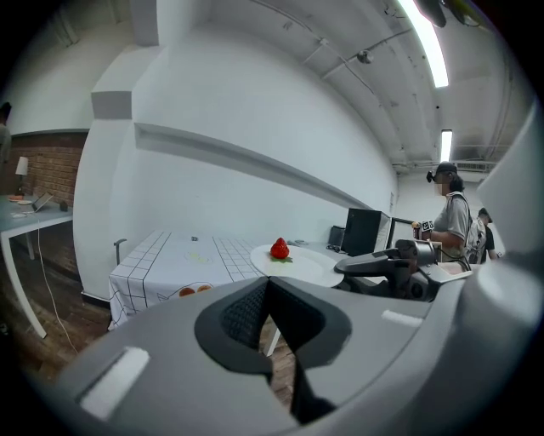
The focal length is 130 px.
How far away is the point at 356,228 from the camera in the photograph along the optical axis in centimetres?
101.5

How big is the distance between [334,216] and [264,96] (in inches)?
57.08

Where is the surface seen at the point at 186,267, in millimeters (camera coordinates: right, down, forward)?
(-350, 208, 440)

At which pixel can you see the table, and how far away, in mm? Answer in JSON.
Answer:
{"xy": [183, 254], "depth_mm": 538}

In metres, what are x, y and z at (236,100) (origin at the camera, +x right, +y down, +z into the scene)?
(-0.272, -0.858, 0.745)

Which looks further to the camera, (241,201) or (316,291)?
(241,201)

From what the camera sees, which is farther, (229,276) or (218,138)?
(218,138)

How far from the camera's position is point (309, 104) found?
3.458ft

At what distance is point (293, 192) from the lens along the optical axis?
3.889 feet

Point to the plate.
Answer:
(298, 266)

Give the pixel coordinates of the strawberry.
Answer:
[279,249]

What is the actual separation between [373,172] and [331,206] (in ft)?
3.802

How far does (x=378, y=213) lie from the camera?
878mm

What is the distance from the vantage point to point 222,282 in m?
0.421

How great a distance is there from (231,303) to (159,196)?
101.1 cm

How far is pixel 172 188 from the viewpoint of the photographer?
745 mm

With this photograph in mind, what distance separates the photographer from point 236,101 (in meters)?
0.746

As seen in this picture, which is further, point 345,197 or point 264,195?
point 345,197

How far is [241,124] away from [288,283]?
101.6 centimetres

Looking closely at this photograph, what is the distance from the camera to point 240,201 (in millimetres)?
973
